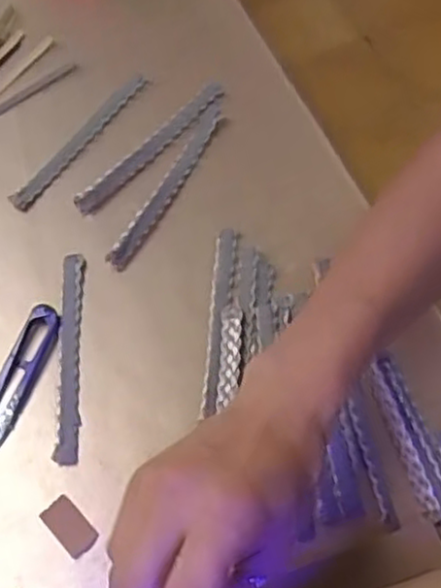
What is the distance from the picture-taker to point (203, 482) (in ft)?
0.868

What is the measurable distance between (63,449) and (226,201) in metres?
0.201

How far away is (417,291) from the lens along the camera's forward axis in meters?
0.380

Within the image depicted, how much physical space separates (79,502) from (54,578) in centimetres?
4.4

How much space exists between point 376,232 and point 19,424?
230 mm

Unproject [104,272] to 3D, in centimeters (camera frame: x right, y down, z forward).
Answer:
(-7.6, -1.3, 47.1)

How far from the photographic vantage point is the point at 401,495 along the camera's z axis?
40.2 cm

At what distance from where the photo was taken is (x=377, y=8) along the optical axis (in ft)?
5.819

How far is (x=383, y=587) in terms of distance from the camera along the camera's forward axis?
367 millimetres

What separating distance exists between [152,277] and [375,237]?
148 millimetres

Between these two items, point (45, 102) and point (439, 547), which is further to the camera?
point (45, 102)

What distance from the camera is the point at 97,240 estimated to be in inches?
19.06

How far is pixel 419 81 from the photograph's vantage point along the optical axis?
166.9 centimetres

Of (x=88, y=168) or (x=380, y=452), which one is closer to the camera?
(x=380, y=452)

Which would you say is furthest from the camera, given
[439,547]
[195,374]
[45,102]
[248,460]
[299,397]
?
[45,102]

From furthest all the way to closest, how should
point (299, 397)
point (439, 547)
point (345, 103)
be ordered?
1. point (345, 103)
2. point (439, 547)
3. point (299, 397)

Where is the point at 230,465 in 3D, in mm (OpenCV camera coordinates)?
(4, 66, 274)

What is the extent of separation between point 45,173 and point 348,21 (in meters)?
1.357

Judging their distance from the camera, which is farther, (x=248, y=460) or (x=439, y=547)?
(x=439, y=547)

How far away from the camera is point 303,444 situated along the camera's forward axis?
307 millimetres

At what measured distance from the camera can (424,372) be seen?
436mm

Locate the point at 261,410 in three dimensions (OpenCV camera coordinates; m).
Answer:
(0.018, 0.052, 0.316)

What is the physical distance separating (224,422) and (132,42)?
36.9 cm
